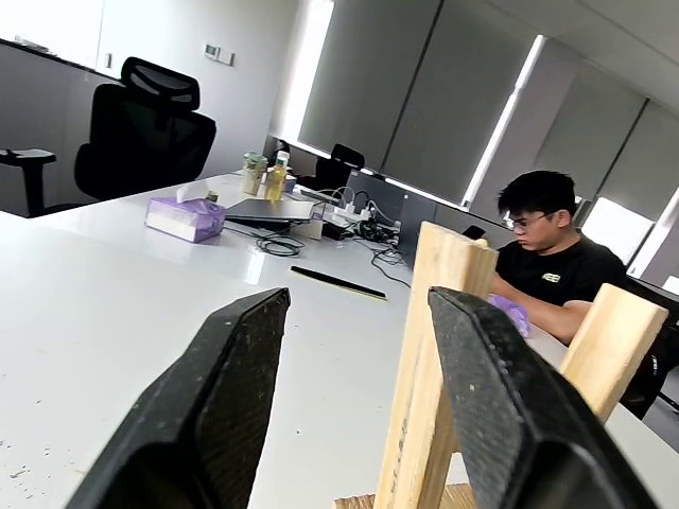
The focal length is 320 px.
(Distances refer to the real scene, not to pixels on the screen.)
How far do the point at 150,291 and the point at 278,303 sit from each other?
1.303 feet

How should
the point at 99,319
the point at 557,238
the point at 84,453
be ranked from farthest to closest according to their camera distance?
the point at 557,238, the point at 99,319, the point at 84,453

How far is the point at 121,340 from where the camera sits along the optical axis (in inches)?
12.60

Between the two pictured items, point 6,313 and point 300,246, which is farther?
point 300,246

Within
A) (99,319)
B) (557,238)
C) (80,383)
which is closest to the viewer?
(80,383)

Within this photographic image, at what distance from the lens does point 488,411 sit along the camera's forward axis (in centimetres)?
6.1

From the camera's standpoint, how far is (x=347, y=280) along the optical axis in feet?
2.398

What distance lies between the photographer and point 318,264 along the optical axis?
0.762 metres

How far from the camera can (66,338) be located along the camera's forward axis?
29.7cm

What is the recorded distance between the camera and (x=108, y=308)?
0.356 meters

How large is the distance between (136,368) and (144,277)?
0.597ft

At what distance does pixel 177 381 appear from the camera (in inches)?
2.25

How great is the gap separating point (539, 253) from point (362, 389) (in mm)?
1014

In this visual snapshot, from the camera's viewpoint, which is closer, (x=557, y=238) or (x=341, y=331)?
(x=341, y=331)

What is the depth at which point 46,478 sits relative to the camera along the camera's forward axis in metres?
0.194

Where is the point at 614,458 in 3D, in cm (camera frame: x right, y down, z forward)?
(3.9, 2.7, 4.7)

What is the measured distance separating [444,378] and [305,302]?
0.472 metres

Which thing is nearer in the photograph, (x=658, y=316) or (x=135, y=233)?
(x=658, y=316)

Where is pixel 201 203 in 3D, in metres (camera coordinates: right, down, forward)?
(-0.297, -0.144, 0.638)

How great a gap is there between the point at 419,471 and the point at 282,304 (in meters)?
0.095

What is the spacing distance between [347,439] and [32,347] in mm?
290

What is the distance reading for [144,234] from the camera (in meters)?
0.560

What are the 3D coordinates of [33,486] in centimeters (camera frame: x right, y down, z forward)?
(-19.1, 12.6, 18.8)
